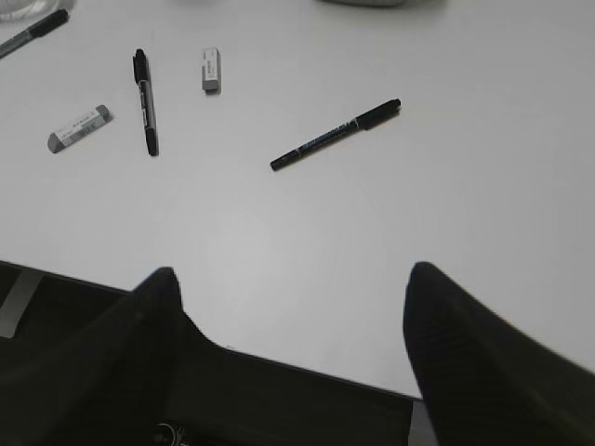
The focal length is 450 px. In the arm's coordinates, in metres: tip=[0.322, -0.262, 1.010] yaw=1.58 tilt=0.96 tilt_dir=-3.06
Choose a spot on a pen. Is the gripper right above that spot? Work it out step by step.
Pen: pixel (335, 135)
Where the gripper would land: (322, 406)
Error right in the picture ≈ 0.022 m
Error up in the picture ≈ 0.227 m
Picture right, in the arm's axes = (cos(yaw), sin(yaw)) = (cos(1.58), sin(1.58)) = (-0.009, 1.000)
Picture up, in the arm's axes = (-sin(yaw), cos(yaw)) = (-1.000, -0.009)
Move = error right · picture right + error up · picture up = 0.022 · (-0.009, 1.000) + 0.227 · (-1.000, -0.009) = (-0.227, 0.020) m
Target = tip + move = (0.322, -0.262) + (-0.227, 0.020) = (0.095, -0.242) m
Distance to move = √((-0.227)² + 0.020²) = 0.228 m
Lined up (within 0.02 m)? 0.228 ≥ 0.02, so no
